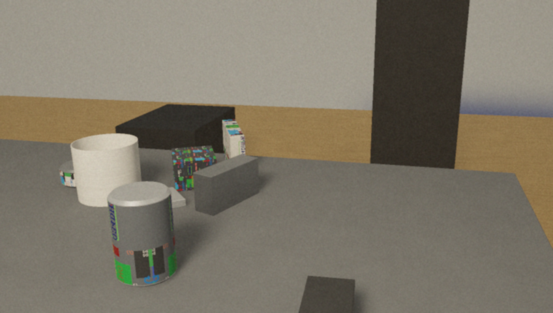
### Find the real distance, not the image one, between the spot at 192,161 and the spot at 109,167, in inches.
approximately 6 in

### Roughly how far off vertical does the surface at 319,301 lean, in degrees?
approximately 90 degrees

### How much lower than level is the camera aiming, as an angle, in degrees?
approximately 17 degrees

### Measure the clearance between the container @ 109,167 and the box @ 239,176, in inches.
approximately 5 in

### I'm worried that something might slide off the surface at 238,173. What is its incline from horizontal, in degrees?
approximately 90 degrees

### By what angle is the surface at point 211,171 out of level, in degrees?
approximately 0 degrees

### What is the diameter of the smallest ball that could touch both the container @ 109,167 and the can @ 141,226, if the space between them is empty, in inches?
approximately 8 in

